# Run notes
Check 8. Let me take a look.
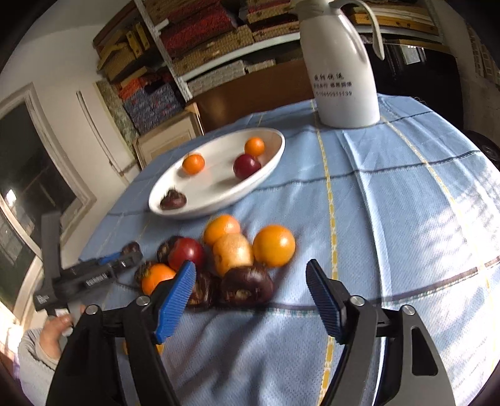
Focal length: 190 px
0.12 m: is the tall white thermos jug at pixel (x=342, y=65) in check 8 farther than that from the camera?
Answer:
Yep.
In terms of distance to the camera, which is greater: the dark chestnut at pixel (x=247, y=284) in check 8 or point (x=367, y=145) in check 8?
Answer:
Point (x=367, y=145) in check 8.
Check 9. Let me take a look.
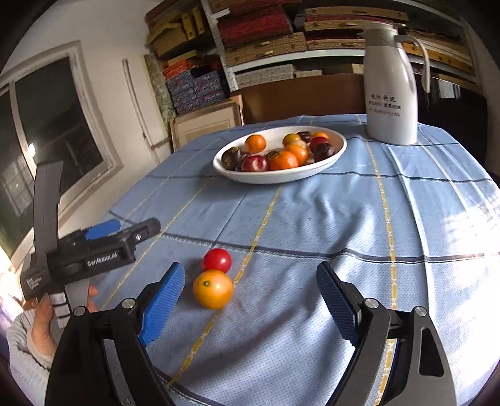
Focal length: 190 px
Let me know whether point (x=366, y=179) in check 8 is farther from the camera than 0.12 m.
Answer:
Yep.
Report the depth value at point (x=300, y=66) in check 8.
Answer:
About 0.831 m.
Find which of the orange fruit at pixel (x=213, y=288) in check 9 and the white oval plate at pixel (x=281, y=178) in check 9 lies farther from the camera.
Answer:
The white oval plate.
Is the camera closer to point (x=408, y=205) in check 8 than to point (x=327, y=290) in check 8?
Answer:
Nope.
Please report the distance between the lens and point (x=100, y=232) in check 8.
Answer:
About 0.404 m.
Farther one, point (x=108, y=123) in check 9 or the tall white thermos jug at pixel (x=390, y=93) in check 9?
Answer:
Point (x=108, y=123) in check 9.
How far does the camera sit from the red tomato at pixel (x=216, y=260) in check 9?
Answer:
About 0.181 m.
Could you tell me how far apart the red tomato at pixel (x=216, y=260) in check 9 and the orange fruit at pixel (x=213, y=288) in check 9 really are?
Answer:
About 0.036 m.
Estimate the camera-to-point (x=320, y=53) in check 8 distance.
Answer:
About 0.238 m.
